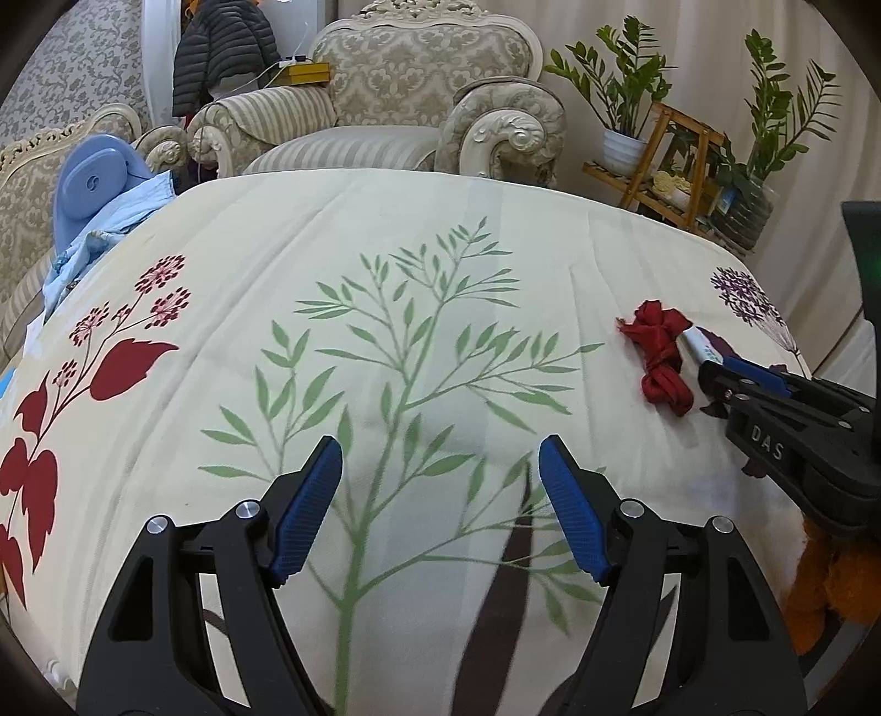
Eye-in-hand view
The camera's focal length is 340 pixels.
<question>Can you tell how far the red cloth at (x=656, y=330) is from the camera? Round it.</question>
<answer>Roughly 0.16 meters.</answer>
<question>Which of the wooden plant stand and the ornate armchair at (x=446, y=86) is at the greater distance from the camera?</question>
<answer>The ornate armchair.</answer>
